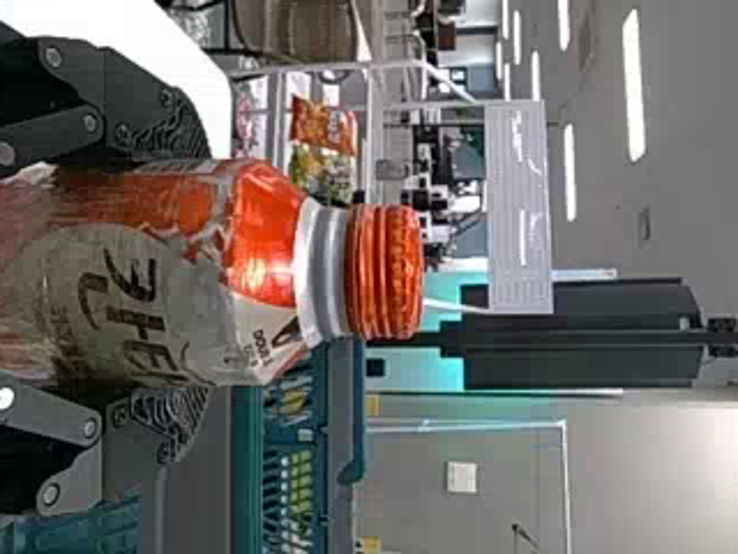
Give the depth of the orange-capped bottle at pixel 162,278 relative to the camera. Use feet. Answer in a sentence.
The depth of the orange-capped bottle at pixel 162,278 is 0.4 ft.

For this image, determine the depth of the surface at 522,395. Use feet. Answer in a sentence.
The camera is separated from the surface at 522,395 by 7.1 ft.

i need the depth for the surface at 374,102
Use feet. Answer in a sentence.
Along the camera's viewing axis, the surface at 374,102 is 5.0 ft out.

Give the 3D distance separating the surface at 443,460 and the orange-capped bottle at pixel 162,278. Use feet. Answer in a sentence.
The distance from the surface at 443,460 to the orange-capped bottle at pixel 162,278 is 7.4 ft.

